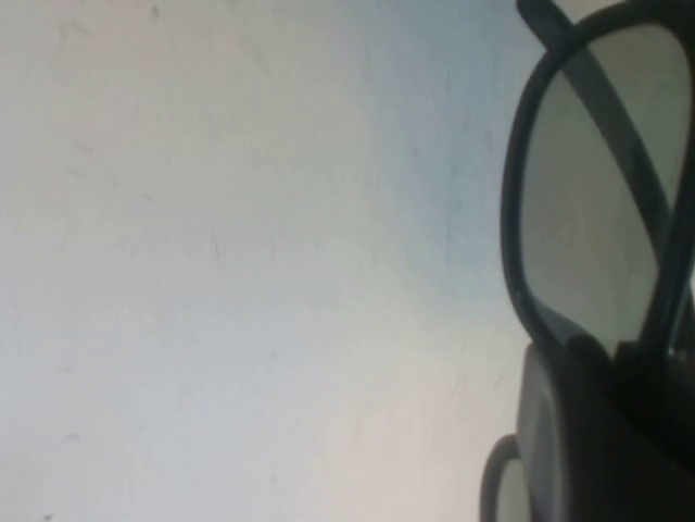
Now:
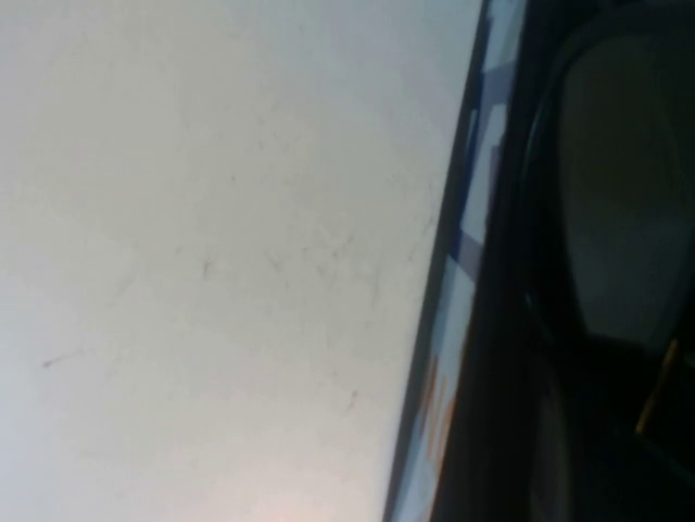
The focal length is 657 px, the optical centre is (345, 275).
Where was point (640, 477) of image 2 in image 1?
on the gripper
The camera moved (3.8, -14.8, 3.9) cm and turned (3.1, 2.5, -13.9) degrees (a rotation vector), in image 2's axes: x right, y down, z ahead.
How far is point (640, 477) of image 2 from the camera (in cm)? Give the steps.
Match in image 1: it moves with the camera, so can't triangulate
Depth: about 6.9 cm
